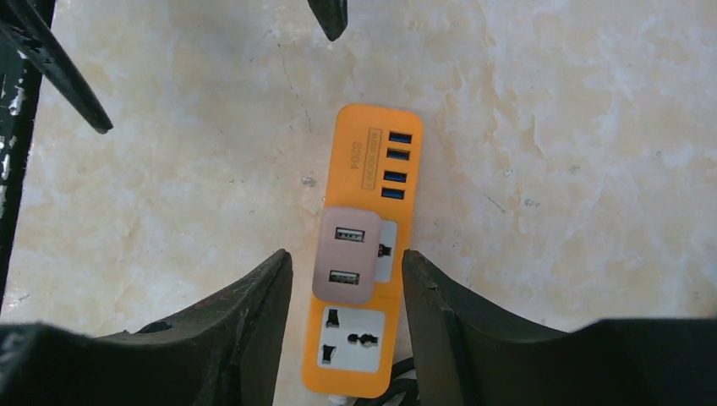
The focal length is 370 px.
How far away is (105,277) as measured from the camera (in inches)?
8.48

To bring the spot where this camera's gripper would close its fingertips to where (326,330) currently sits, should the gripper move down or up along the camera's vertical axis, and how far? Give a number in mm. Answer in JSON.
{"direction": "down", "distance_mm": 47}

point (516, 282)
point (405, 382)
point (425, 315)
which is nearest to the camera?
point (425, 315)

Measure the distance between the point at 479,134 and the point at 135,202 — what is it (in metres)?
0.22

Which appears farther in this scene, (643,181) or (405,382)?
(643,181)

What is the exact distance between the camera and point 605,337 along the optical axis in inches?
1.37

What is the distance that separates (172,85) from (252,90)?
1.90 inches

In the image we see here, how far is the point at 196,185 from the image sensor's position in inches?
8.70

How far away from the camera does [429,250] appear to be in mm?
233

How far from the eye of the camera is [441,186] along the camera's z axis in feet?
0.77

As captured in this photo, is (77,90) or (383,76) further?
(383,76)

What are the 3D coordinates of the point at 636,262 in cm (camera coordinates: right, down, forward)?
(18.8, 3.9, 24.5)

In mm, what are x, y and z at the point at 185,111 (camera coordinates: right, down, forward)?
(-105, -57, 221)

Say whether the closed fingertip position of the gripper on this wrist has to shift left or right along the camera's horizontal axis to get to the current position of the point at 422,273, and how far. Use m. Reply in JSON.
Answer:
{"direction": "right", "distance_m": 0.023}

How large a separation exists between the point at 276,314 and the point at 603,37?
27.5 centimetres

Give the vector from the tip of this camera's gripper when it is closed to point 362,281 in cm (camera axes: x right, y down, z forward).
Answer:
(0.5, 1.1, 0.3)

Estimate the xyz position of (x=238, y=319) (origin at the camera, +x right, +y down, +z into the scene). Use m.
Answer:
(-0.026, 0.025, 0.079)

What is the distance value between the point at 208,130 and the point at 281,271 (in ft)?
0.46

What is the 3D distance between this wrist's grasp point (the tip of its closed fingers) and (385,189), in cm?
6.3

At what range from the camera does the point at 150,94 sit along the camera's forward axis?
0.22 meters

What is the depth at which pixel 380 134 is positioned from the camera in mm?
200

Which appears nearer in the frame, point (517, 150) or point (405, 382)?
point (405, 382)

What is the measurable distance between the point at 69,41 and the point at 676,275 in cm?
41.8

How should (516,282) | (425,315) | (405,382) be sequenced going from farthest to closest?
1. (516,282)
2. (405,382)
3. (425,315)

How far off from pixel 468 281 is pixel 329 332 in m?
0.10

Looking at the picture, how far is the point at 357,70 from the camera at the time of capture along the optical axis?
0.23 metres

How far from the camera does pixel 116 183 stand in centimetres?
21.7
